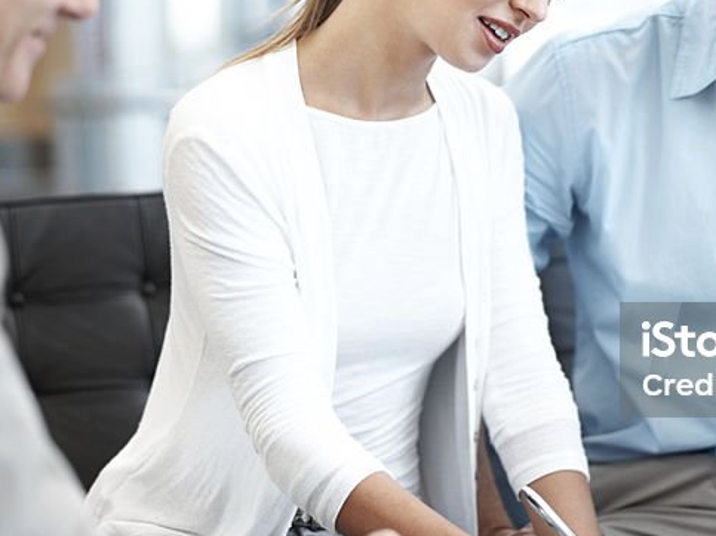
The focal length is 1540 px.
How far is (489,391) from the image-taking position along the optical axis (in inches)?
64.2

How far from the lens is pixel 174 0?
207 inches

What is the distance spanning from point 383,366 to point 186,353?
20 cm

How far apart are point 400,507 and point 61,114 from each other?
13.7 feet

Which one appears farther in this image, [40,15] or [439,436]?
[439,436]

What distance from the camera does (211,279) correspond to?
1.39 meters

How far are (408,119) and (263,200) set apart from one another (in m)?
0.22

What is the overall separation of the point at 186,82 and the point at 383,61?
3658mm

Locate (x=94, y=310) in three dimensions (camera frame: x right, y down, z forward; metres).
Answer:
(-0.33, 0.05, 1.98)

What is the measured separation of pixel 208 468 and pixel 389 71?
42cm

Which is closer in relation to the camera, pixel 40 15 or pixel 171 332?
pixel 40 15

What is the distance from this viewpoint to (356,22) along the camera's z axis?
4.98 feet

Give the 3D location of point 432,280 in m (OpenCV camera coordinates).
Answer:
(0.07, 0.01, 1.53)

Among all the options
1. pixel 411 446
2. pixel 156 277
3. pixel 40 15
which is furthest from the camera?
pixel 156 277

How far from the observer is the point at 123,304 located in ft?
6.54

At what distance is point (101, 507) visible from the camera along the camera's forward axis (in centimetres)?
148

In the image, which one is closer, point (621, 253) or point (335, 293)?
point (335, 293)

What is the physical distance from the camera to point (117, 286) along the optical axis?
78.7 inches

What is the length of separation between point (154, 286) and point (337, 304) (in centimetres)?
60

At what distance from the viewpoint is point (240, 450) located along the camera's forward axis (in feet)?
4.76

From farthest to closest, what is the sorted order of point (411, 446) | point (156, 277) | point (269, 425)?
1. point (156, 277)
2. point (411, 446)
3. point (269, 425)

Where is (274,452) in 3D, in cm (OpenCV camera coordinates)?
(-7, 16, 134)

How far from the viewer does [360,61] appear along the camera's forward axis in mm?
1518
